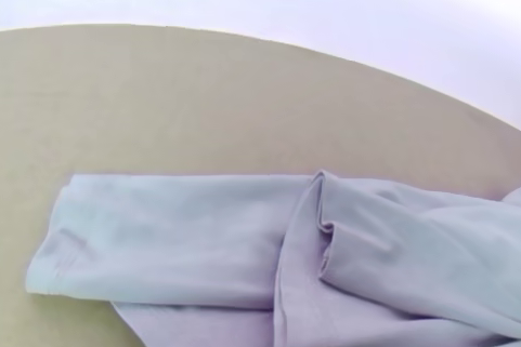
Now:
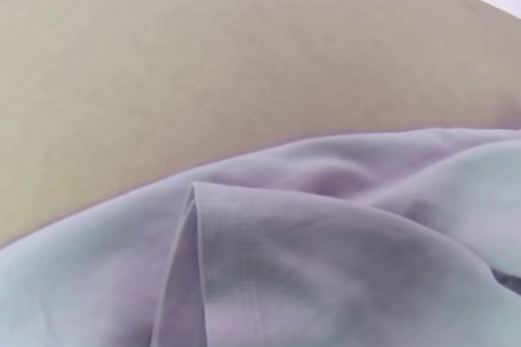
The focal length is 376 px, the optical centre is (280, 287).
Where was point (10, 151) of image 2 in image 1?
[171, 138]
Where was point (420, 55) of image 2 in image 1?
[432, 148]
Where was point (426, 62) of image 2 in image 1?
[435, 152]
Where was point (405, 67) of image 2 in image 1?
[420, 154]
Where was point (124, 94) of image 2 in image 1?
[248, 130]
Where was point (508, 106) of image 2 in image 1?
[494, 189]
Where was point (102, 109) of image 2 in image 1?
[234, 134]
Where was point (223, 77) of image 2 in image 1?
[308, 136]
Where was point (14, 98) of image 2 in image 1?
[171, 108]
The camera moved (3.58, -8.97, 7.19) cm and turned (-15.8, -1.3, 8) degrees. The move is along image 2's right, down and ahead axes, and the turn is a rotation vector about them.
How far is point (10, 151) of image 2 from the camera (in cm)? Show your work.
Match in image 1: (171, 138)
Lens distortion: too large to triangulate
Depth by eye ≈ 13.0 cm
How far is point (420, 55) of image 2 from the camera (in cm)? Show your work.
Match in image 1: (432, 148)
Lens distortion: too large to triangulate
Depth by eye ≈ 23.8 cm
